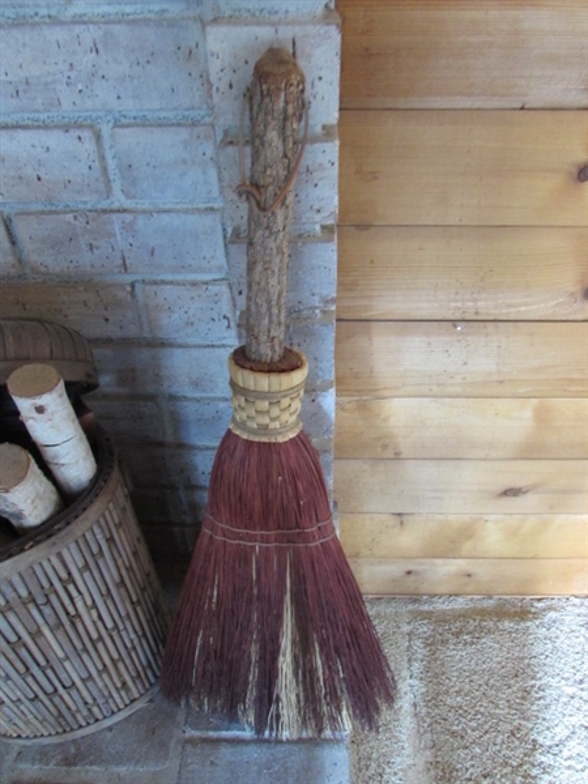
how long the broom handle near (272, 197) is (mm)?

Roughly 270 millimeters.

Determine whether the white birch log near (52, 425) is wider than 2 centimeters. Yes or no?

Yes

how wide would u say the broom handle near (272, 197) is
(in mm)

roughly 44 millimeters

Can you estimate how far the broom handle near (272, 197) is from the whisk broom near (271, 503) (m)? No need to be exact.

Close to 0.31 meters.

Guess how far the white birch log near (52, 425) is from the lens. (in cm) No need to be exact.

It's 77 centimeters away.

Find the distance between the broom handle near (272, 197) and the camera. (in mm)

Somewhere near 713 millimeters.

